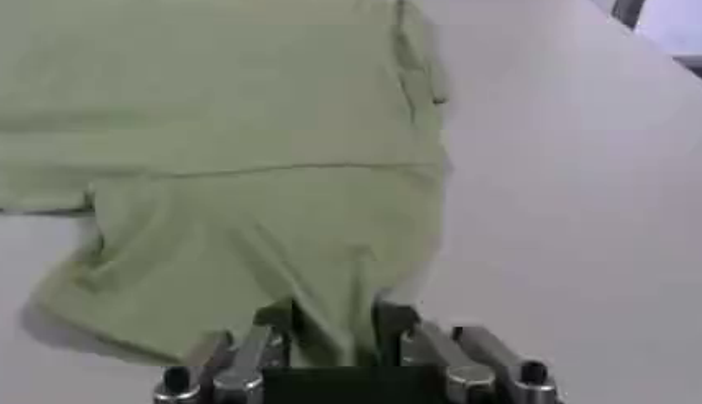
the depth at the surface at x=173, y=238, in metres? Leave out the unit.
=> 0.264
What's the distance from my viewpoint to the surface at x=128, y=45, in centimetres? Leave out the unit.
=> 47.4
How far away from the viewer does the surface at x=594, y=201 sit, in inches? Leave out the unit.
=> 12.4
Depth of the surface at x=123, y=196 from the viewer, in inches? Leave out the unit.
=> 11.3
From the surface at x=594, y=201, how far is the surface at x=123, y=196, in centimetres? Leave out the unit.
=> 26.3
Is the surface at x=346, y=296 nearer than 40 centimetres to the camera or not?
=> yes
